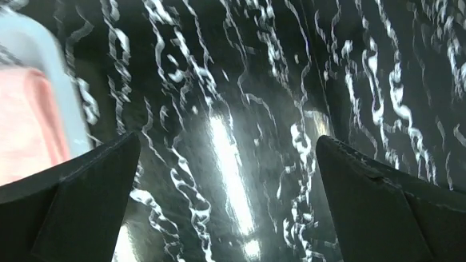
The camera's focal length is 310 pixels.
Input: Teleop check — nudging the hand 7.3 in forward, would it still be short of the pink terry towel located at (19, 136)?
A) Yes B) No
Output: B
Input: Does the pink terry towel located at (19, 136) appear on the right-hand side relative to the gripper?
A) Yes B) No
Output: B
